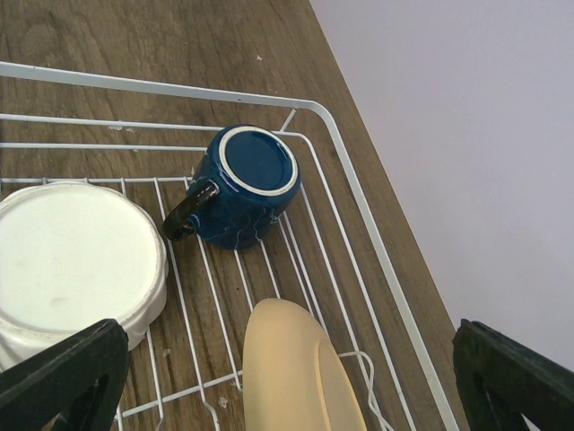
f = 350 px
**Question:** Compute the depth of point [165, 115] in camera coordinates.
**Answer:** approx. 38.8 centimetres

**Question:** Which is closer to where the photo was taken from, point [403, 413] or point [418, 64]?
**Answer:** point [403, 413]

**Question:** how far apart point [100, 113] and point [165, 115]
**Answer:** approx. 6.5 centimetres

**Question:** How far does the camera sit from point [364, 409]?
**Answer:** approx. 35.1 centimetres

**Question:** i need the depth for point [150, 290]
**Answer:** approx. 24.4 centimetres

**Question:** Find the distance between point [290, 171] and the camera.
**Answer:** approx. 29.9 centimetres

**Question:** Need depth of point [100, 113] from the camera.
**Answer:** approx. 35.1 centimetres

